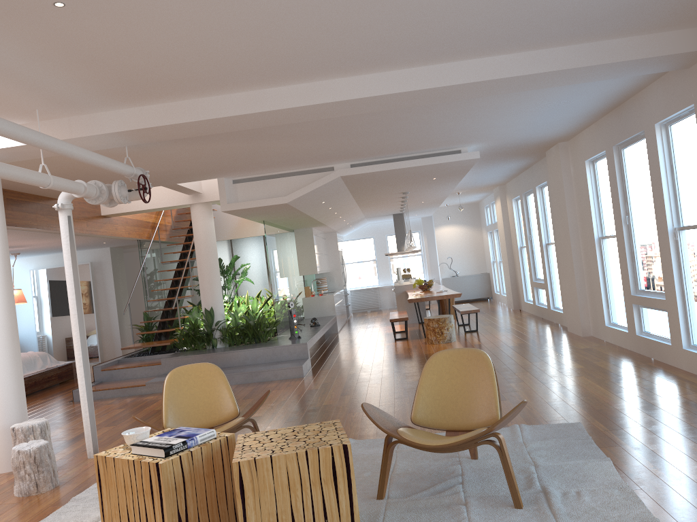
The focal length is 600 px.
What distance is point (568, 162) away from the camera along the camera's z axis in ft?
27.4

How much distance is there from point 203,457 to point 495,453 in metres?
1.95

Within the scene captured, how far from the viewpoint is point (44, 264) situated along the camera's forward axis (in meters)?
12.6

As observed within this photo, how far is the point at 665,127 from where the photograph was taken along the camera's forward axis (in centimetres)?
565

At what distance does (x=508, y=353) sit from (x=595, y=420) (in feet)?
10.7

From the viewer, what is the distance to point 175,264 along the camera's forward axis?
1244 cm

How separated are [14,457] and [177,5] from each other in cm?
331

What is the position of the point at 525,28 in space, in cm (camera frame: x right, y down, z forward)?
(120, -157, 407)

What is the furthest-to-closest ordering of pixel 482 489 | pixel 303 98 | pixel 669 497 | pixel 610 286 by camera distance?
pixel 610 286 → pixel 303 98 → pixel 482 489 → pixel 669 497

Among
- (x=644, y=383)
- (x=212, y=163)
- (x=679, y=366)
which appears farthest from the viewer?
(x=212, y=163)

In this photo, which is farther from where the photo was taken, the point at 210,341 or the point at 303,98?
the point at 210,341

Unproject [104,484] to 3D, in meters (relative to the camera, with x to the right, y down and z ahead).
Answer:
(-1.26, 1.16, 3.13)

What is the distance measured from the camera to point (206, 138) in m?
5.71

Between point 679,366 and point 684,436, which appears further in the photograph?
point 679,366

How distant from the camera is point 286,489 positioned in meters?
2.77

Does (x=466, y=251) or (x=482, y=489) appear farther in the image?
(x=466, y=251)

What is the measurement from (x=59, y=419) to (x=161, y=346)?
3.68m

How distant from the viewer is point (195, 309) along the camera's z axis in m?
9.46

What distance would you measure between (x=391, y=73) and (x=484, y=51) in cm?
71

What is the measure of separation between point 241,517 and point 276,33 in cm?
271

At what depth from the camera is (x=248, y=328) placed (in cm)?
905

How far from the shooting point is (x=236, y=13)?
332cm

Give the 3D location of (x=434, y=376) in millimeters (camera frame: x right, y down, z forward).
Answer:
(544, 729, 3815)
